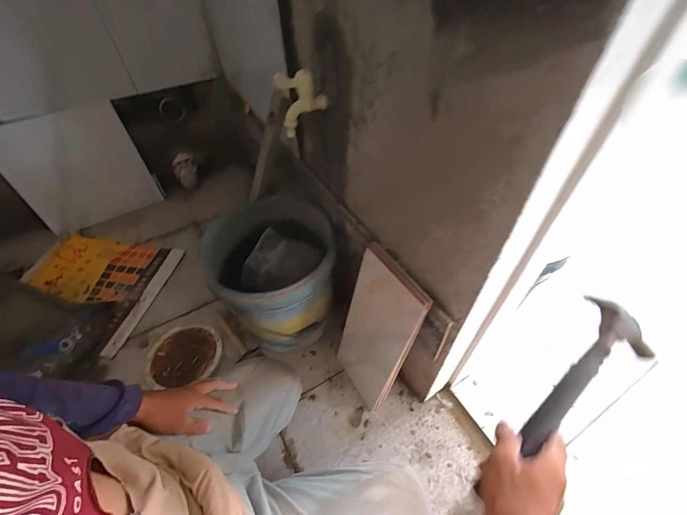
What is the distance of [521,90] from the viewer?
0.921ft

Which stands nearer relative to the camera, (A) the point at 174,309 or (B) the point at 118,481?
(B) the point at 118,481

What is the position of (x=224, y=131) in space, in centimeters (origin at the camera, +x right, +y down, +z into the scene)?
(-45.9, -48.6, 122.7)

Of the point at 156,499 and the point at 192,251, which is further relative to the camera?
the point at 192,251

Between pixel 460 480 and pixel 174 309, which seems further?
pixel 174 309

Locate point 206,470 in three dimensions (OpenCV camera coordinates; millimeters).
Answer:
(-189, 294, 441)

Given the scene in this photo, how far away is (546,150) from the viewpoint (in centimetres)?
28.4

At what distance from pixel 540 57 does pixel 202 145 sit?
4.206 ft

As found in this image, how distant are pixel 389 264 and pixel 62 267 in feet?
3.992

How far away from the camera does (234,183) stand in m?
1.364

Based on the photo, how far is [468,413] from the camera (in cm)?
75.8

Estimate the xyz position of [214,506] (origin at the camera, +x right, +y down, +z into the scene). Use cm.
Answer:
(-16.7, 32.2, 41.4)

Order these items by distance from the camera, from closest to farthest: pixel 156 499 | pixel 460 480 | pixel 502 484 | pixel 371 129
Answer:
1. pixel 502 484
2. pixel 156 499
3. pixel 371 129
4. pixel 460 480

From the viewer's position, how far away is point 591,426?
727mm

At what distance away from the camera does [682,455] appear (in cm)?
69.8

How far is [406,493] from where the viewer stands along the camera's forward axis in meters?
0.536

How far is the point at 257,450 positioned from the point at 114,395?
0.269 metres

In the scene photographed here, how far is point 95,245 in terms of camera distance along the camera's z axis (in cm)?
117.9

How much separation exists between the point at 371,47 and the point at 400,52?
2.34 inches

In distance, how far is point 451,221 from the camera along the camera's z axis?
443mm

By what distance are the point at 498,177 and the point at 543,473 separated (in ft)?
0.957

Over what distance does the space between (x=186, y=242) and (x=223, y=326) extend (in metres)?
0.401

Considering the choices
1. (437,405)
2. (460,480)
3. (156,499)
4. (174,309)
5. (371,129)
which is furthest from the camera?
(174,309)
